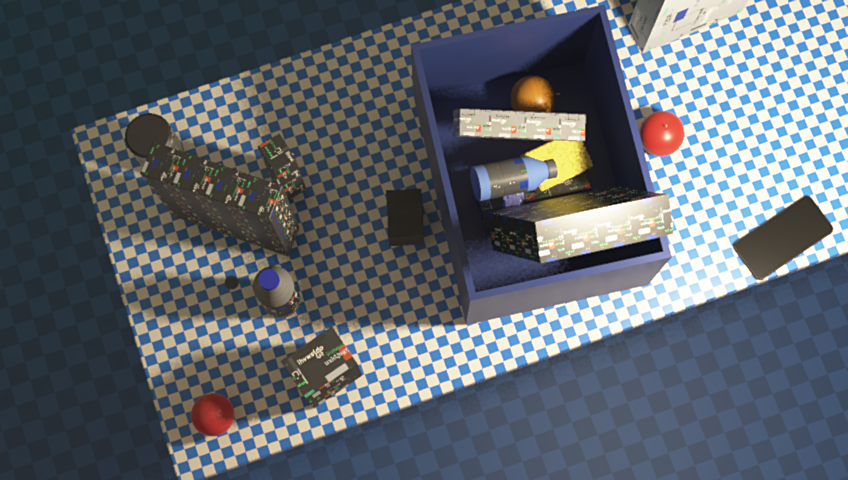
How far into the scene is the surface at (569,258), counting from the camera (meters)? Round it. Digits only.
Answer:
2.2
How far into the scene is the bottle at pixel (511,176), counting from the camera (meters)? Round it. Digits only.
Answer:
2.0
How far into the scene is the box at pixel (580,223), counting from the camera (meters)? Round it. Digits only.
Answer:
1.9
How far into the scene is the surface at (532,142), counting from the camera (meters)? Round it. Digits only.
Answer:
2.2
